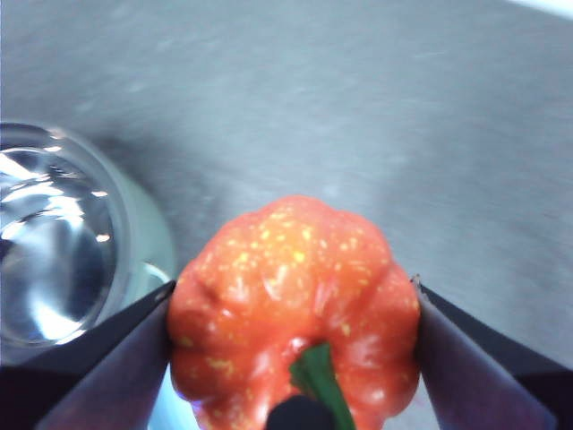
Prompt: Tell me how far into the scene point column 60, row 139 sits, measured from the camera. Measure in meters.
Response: Looks like 0.331m.

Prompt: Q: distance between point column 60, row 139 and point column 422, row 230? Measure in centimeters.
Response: It's about 36.8cm.

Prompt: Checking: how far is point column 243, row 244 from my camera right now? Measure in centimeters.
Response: It's 10.4cm away.

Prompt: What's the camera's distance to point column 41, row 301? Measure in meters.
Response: About 0.411m.

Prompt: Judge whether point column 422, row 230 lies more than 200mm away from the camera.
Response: yes

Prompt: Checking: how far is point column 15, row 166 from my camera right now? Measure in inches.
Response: It's 14.0in away.

